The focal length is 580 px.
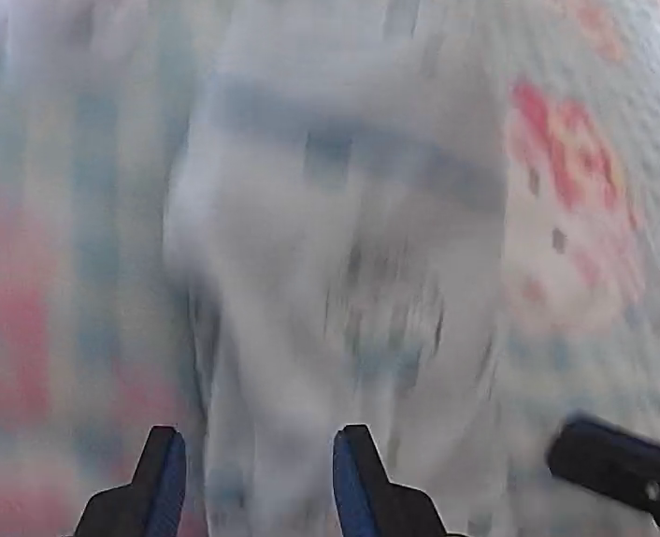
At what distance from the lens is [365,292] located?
15.3cm

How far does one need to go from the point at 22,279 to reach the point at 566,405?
0.779ft

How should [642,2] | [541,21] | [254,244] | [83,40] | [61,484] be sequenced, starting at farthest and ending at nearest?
[642,2]
[541,21]
[83,40]
[254,244]
[61,484]

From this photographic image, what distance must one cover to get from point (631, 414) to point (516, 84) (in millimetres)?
235

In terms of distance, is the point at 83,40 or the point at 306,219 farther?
the point at 83,40

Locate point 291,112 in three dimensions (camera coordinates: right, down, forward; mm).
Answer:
(-10, -43, 156)

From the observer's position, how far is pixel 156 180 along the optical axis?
0.185 metres

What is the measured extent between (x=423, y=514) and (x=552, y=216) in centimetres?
28.0

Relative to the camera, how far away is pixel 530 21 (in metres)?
0.461

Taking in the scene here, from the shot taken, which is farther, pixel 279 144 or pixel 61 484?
pixel 279 144

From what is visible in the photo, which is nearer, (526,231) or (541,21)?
(526,231)

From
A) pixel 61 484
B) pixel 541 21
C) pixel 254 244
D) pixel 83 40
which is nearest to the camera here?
pixel 61 484

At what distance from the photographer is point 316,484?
0.141 m

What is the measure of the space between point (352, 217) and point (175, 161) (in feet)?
0.247

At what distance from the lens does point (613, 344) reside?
30.1 centimetres

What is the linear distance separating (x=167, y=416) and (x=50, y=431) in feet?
0.110

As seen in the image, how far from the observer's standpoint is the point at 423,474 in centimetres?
15.4

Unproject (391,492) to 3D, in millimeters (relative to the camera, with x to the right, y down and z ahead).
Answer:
(11, 37, 91)

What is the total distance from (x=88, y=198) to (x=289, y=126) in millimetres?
66

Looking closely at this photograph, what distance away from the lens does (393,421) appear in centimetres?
14.9

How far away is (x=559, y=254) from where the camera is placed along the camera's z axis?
314 millimetres

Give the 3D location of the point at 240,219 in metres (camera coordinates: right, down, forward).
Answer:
(-0.023, -0.013, 0.150)

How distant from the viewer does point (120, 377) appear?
147 millimetres
